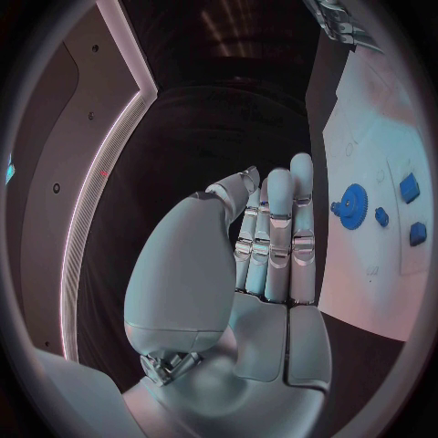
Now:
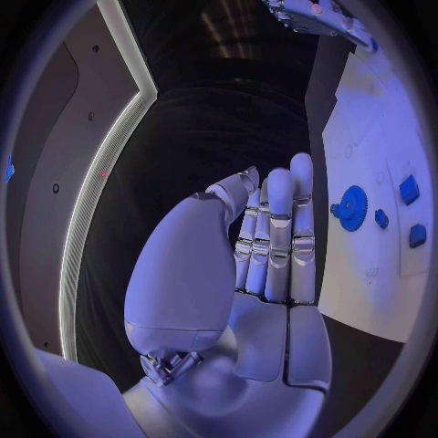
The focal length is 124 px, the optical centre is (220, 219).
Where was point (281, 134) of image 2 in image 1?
[281, 133]
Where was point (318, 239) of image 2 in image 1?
[319, 238]
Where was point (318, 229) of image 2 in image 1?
[319, 228]
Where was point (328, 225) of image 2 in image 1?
[328, 224]
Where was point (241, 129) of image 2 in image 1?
[241, 127]
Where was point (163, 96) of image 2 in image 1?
[163, 95]
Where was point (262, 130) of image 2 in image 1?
[262, 129]
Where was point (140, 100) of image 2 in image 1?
[140, 99]
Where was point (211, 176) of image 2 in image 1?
[211, 175]
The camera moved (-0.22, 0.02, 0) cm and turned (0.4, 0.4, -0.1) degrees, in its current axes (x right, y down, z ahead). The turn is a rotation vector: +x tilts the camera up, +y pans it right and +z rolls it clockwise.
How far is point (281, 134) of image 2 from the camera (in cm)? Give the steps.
In image 1: (281, 133)
Lens distortion: too large to triangulate
Depth ≈ 70.1 cm
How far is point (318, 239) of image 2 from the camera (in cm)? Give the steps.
In image 1: (319, 238)
Lens distortion: too large to triangulate
Depth ≈ 24.0 cm
